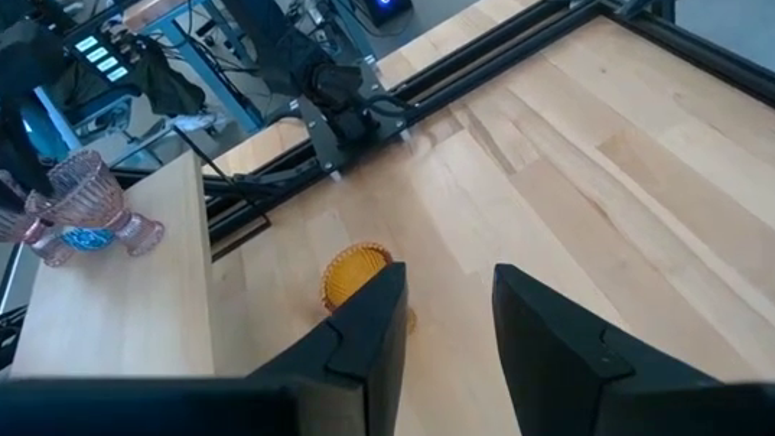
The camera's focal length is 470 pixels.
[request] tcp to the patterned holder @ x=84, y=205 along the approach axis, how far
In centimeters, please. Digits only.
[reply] 28.6
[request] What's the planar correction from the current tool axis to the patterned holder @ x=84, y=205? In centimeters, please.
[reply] 29.8 to the left, then 8.9 down
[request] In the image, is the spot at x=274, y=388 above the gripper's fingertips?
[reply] no
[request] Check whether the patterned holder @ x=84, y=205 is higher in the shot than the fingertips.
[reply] yes
